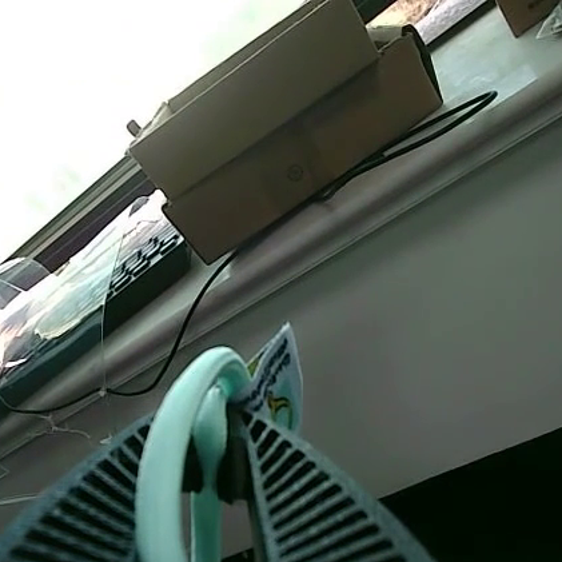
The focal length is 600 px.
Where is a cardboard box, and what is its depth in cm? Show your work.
Pixel: (370, 110)
Edges: (191, 244), (427, 53)
Size in the image = √((427 - 191)² + (244 - 53)²) = 304 px
Physical size ≈ 18.1 cm
Depth = focal length · physical size / size in the image = 600 · 18.1 / 304 = 35.7 cm
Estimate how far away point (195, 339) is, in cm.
42.7
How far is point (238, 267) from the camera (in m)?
0.394
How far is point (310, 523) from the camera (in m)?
0.095
